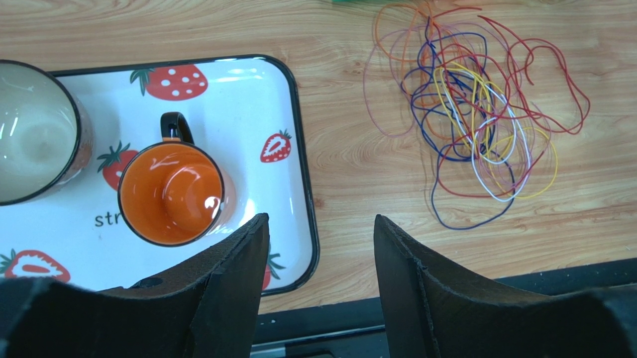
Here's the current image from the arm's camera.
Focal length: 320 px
Scanning the photo from its left edge to its right, does the centre come after or before the bowl at (30,134)?

After

Does the right half of the photo contain less or more of the bowl at (30,134) than the left half?

Less

